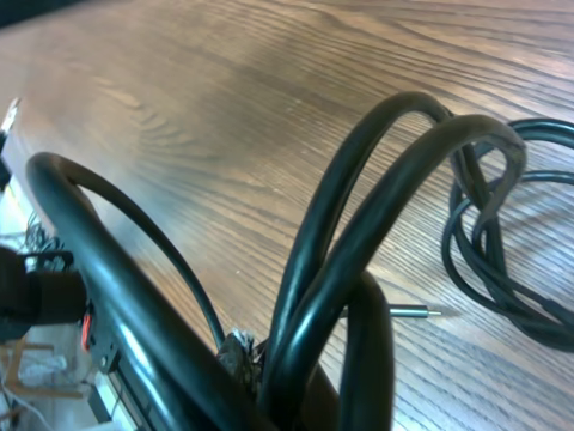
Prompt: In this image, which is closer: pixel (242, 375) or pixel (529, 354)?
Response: Pixel (242, 375).

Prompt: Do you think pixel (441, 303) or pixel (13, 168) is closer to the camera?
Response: Pixel (441, 303).

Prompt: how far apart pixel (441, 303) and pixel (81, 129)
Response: 57.1 centimeters.

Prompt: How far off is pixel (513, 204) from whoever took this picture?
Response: 23.2 centimeters.

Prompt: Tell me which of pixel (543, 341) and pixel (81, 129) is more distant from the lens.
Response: Pixel (81, 129).

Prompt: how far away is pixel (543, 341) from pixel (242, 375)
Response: 20.8 centimeters.

